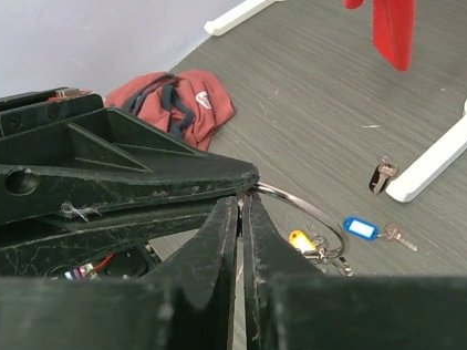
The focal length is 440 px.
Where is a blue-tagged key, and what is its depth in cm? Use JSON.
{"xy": [354, 225], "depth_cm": 58.3}
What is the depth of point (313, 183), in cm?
64.4
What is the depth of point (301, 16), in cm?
86.0
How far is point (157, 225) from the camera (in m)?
0.151
